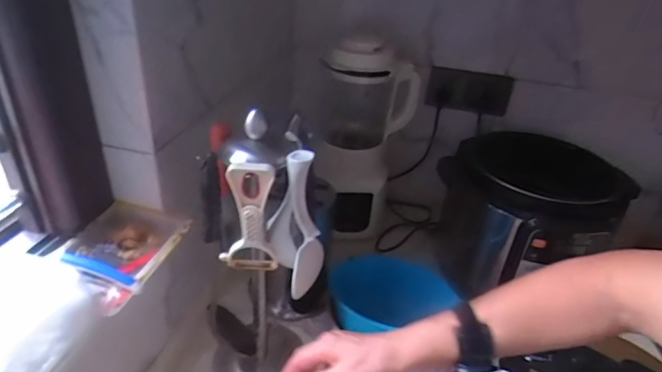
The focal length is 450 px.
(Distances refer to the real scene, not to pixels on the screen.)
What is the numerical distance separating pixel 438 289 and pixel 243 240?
0.400 meters

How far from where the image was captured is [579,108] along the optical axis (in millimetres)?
979

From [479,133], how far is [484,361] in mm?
705

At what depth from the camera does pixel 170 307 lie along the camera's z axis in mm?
674

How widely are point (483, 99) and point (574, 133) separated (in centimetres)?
24.0

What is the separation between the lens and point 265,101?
94.1cm

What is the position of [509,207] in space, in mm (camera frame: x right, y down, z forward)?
(280, 34, 700)

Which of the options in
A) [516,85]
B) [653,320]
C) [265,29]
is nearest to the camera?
[653,320]

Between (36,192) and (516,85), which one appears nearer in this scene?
(36,192)

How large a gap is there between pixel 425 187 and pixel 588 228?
0.483 metres

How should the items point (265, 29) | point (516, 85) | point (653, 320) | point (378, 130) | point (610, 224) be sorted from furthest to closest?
point (378, 130), point (516, 85), point (265, 29), point (610, 224), point (653, 320)

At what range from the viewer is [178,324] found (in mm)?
678

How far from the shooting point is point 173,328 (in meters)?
0.674

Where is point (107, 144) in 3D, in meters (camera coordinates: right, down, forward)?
(-0.280, -0.053, 0.558)

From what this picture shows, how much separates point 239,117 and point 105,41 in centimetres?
45.3

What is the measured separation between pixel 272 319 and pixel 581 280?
51.6cm

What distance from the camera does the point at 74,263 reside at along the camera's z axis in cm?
47.4

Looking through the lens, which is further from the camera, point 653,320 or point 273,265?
point 273,265

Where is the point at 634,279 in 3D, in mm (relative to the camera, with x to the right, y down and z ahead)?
(271, 84, 397)

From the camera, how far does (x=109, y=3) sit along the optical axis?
0.465 metres

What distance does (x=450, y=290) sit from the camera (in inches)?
30.25

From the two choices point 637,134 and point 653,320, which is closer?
point 653,320

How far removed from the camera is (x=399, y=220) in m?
1.049
